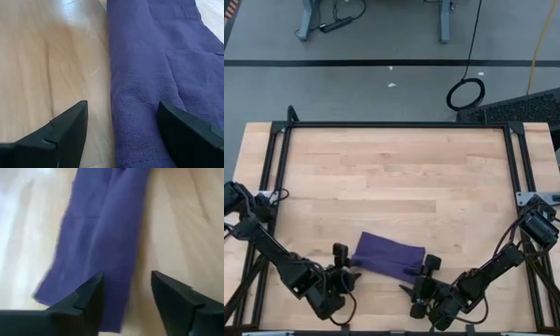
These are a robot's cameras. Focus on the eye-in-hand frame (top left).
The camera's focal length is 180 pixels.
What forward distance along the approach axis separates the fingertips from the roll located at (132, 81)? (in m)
0.014 m

